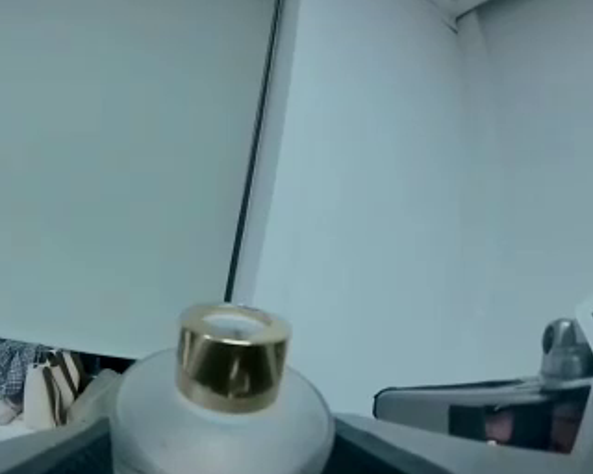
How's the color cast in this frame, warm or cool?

It's cool, with a bluish-green tint over most of the image.

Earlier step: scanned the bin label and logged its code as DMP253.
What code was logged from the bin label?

The logged bin label code was DMP253.

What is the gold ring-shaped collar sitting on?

It's on top of the rounded, frosted whitish object at the bottom of the view.

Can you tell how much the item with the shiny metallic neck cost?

No, the price can't be determined from a photo.

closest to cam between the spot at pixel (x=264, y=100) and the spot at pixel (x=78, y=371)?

spot at pixel (x=78, y=371)

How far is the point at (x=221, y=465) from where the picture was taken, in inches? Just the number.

1.9

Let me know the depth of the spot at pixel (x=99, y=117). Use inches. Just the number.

32.8

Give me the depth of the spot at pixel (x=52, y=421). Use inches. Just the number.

21.3

